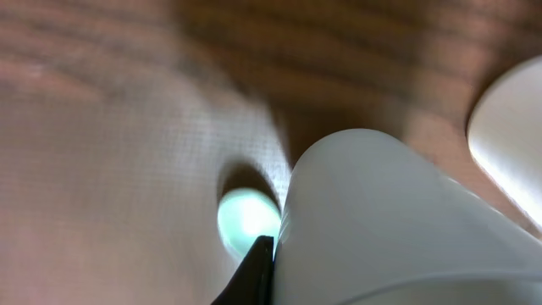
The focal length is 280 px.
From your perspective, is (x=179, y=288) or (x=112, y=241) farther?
(x=179, y=288)

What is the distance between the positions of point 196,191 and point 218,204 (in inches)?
0.58

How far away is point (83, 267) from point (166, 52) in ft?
0.47

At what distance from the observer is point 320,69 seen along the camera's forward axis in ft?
0.39

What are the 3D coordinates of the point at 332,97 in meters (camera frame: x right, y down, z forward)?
(0.027, -0.025, 0.124)

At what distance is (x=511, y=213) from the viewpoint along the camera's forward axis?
17.2 cm

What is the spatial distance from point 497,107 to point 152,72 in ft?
0.49

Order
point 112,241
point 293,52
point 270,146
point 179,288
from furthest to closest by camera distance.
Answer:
point 179,288
point 112,241
point 270,146
point 293,52

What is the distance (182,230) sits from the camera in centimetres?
15.8

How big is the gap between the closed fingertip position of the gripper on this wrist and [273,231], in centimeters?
6.0

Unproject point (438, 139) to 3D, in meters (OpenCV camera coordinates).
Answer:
(0.085, -0.007, 0.140)

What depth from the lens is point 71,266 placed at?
0.17 metres

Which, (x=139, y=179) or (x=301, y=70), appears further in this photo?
(x=139, y=179)

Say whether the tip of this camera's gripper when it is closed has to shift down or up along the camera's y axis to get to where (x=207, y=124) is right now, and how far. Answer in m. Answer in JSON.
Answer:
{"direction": "up", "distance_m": 0.047}

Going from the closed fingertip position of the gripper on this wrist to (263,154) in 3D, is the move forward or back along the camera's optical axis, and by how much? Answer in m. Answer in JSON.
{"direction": "forward", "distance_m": 0.041}

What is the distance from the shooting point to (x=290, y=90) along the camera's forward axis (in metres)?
0.12

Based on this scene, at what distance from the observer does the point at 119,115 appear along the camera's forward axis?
121mm

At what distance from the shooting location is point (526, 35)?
0.383ft

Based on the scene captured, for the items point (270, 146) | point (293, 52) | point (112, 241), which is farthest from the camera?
point (112, 241)

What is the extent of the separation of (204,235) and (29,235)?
0.10 m

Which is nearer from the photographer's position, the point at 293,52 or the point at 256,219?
the point at 293,52

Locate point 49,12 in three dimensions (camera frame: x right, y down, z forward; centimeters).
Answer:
(-8.2, -5.2, 10.0)

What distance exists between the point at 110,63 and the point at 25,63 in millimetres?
32

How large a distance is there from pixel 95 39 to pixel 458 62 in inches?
5.98

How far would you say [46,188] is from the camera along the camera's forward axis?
137 mm

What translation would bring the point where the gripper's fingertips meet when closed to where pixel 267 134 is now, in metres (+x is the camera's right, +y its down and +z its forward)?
(-0.002, -0.043, 0.036)

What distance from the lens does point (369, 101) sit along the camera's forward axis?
0.415 ft
